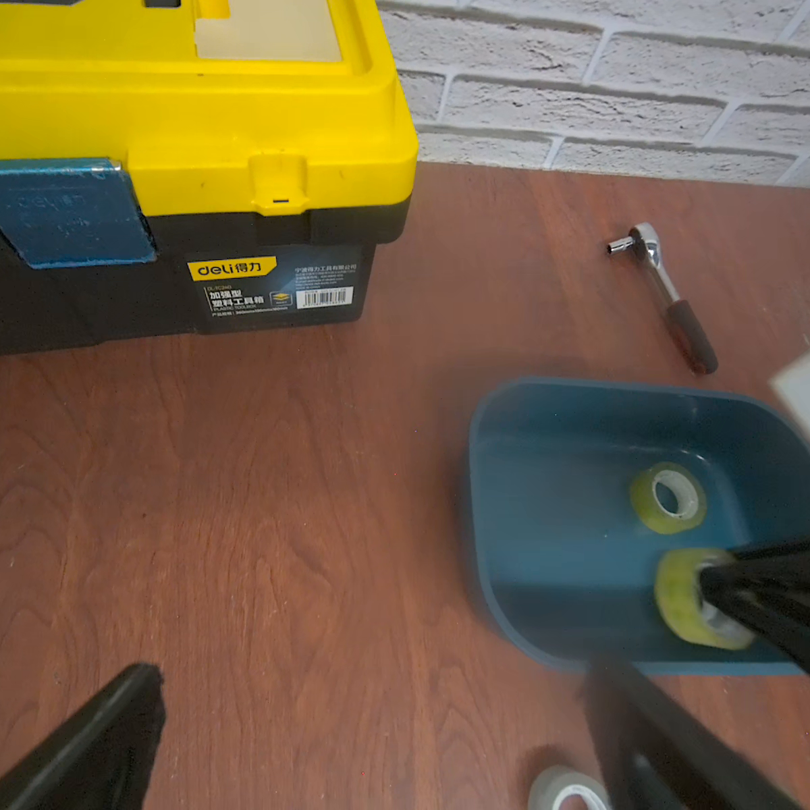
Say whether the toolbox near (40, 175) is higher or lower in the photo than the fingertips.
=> Higher
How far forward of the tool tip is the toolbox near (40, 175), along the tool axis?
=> 17 centimeters
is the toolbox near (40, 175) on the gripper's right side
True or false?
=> False
